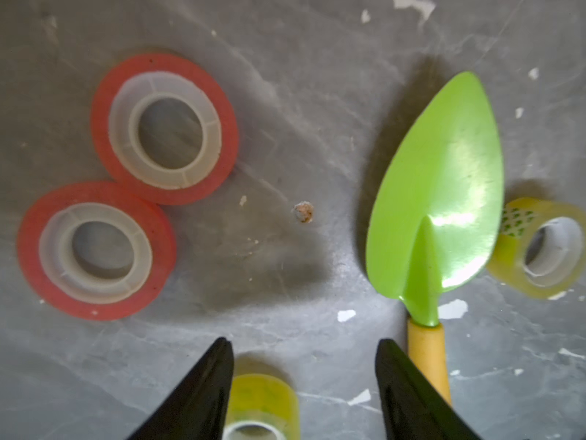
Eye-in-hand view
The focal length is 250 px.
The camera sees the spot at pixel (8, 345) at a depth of 4.5 inches.
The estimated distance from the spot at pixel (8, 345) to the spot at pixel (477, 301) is 9.4 inches.
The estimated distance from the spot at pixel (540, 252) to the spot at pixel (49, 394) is 10.5 inches.
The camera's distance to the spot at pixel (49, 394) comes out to 4.8 inches.
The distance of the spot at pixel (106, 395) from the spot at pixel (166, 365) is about 1.2 inches.
